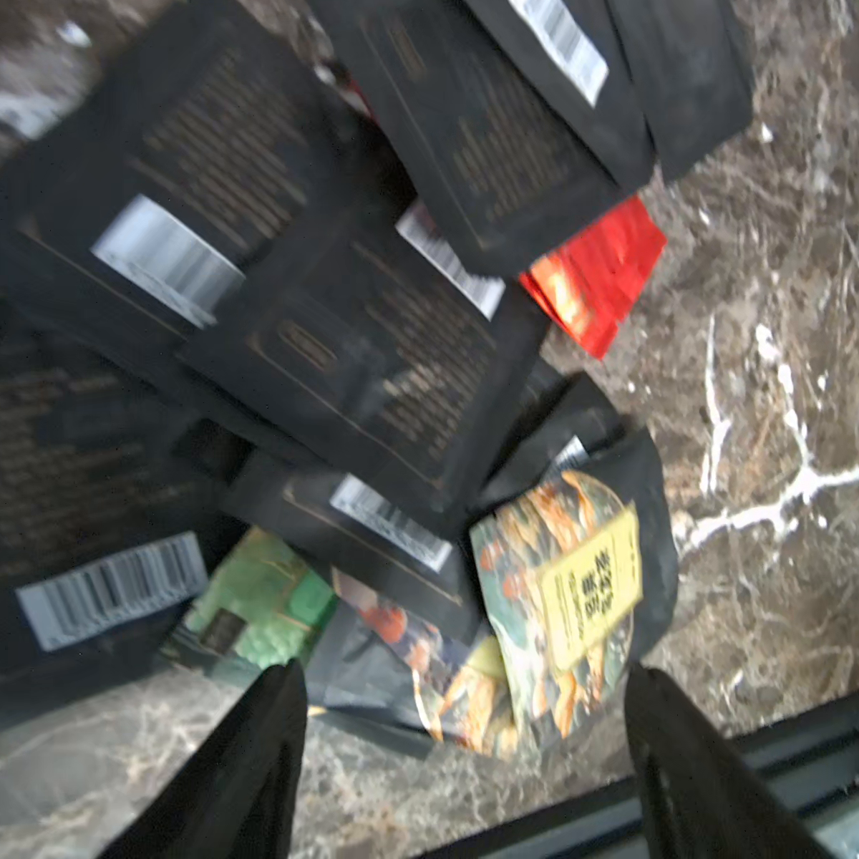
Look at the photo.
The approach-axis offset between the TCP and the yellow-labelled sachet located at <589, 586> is 5.6 centimeters.
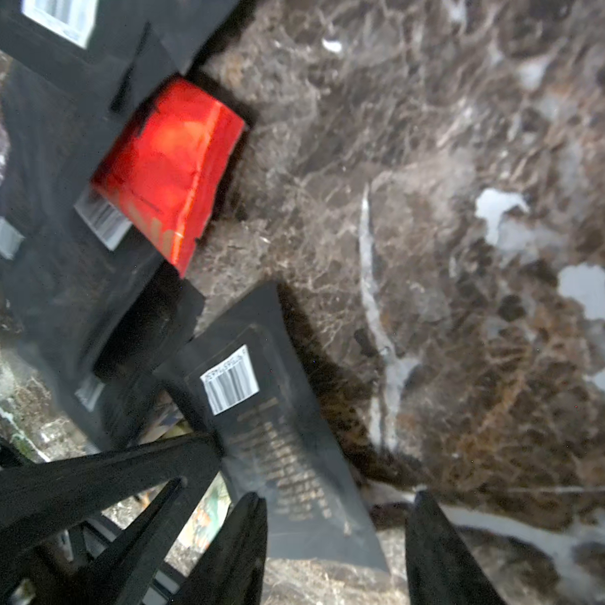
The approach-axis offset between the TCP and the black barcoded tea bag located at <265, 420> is 2.7 centimeters.
